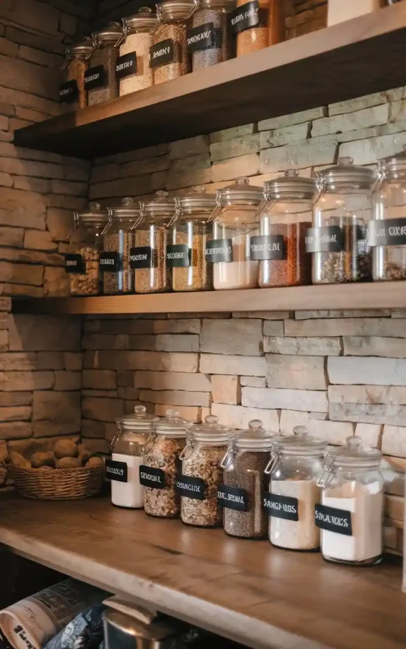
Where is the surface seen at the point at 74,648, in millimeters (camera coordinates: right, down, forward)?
(-262, 663, 1489)

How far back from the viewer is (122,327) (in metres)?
2.13

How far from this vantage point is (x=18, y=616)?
5.19ft

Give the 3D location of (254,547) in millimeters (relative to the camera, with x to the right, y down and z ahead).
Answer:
(105, 453, 1479)

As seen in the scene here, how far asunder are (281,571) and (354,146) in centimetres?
88

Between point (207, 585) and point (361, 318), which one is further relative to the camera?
point (361, 318)

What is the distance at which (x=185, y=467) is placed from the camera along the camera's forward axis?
164 centimetres

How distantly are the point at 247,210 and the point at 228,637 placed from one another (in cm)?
84

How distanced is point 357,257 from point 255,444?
1.57 ft

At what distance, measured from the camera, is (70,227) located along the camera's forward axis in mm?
2195

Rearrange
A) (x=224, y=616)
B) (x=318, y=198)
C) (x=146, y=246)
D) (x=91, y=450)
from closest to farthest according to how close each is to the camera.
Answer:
(x=224, y=616), (x=318, y=198), (x=146, y=246), (x=91, y=450)

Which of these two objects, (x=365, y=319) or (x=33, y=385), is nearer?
(x=365, y=319)

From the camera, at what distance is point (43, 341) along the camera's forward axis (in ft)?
7.00

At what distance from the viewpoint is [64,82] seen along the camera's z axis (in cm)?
204

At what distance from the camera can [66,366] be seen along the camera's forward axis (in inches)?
86.4

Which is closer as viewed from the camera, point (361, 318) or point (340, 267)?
point (340, 267)

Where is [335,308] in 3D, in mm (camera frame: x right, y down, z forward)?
(231, -28, 1269)

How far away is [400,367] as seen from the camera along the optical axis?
148 centimetres

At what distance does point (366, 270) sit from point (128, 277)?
2.21 feet

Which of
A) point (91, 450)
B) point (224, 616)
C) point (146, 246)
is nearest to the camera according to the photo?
point (224, 616)

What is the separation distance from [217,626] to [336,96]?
1.08 m

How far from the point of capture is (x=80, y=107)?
1.97 meters

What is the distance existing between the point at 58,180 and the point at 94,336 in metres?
0.48
